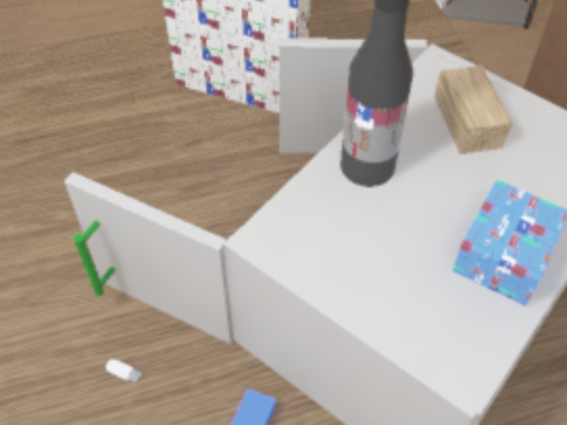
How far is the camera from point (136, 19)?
8.406 feet

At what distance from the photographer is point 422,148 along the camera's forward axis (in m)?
0.788

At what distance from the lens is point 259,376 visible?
85.0 cm

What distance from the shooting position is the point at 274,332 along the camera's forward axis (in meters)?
0.776

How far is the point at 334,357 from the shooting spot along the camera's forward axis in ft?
2.343

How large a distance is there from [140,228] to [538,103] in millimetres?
476

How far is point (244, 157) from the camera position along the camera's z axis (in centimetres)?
105.0

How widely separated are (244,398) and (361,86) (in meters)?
0.375

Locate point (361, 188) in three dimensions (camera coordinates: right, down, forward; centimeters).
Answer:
(8.3, -2.5, 75.4)

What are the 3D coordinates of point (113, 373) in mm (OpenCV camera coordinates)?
(-194, 185, 848)

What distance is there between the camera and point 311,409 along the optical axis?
826 millimetres

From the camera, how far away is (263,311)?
757 millimetres

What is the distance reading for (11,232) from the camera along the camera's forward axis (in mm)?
971

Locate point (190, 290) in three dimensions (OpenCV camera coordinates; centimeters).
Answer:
(-10.2, 8.6, 81.2)
